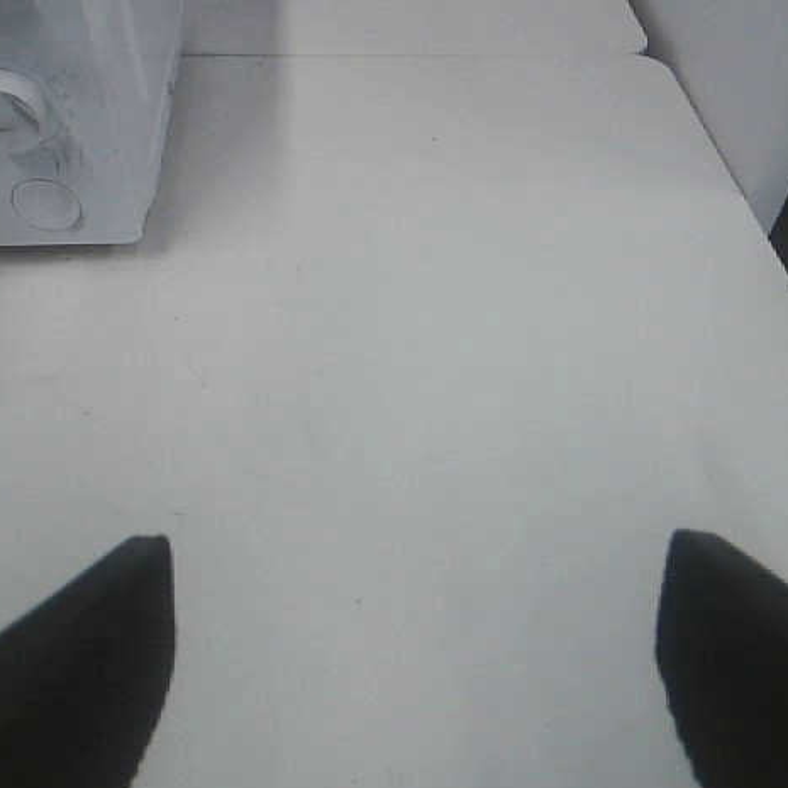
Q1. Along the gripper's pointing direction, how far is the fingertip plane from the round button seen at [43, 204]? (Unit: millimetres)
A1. 379 mm

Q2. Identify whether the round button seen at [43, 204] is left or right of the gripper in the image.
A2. left

